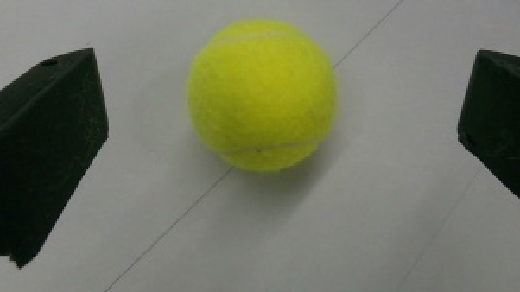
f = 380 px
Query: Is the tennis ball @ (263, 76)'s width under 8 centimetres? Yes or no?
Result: Yes.
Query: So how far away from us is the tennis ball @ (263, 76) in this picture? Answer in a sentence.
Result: Seen from the camera, the tennis ball @ (263, 76) lies at a depth of 13.8 centimetres.
